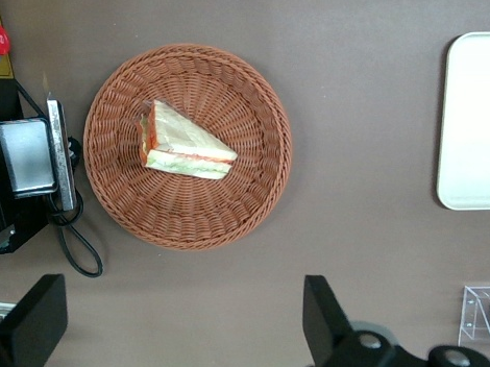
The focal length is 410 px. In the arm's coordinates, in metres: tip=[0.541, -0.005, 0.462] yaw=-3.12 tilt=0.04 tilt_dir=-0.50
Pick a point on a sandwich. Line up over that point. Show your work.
Sandwich: pixel (185, 146)
Where the gripper would land: (218, 147)
Offset right in the picture ~ -0.040 m
Offset up in the picture ~ 0.008 m
Picture right, in the arm's axes = (cos(yaw), sin(yaw)) = (cos(-3.12), sin(-3.12)) = (-1.000, -0.022)
Picture up, in the arm's axes = (-sin(yaw), cos(yaw)) = (0.022, -1.000)
Move = offset right * picture right + offset up * picture up = -0.040 * (-1.000, -0.022) + 0.008 * (0.022, -1.000) = (0.040, -0.007) m
New position = tip + move = (0.541, -0.005) + (0.040, -0.007) = (0.581, -0.012) m
Distance to move = sqrt(0.040**2 + (-0.007)**2) = 0.041 m
Already lined up (within 0.02 m)? 0.041 >= 0.02, so no
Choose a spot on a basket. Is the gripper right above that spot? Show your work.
Basket: pixel (237, 94)
Where the gripper would land: (218, 147)
Offset right in the picture ~ 0.028 m
Offset up in the picture ~ 0.071 m
Picture right, in the arm's axes = (cos(yaw), sin(yaw)) = (cos(-3.12), sin(-3.12)) = (-1.000, -0.022)
Picture up, in the arm's axes = (-sin(yaw), cos(yaw)) = (0.022, -1.000)
Move = offset right * picture right + offset up * picture up = 0.028 * (-1.000, -0.022) + 0.071 * (0.022, -1.000) = (-0.026, -0.072) m
New position = tip + move = (0.541, -0.005) + (-0.026, -0.072) = (0.515, -0.077) m
Distance to move = sqrt((-0.026)**2 + (-0.072)**2) = 0.077 m
Lined up (within 0.02 m)? 0.077 >= 0.02, so no
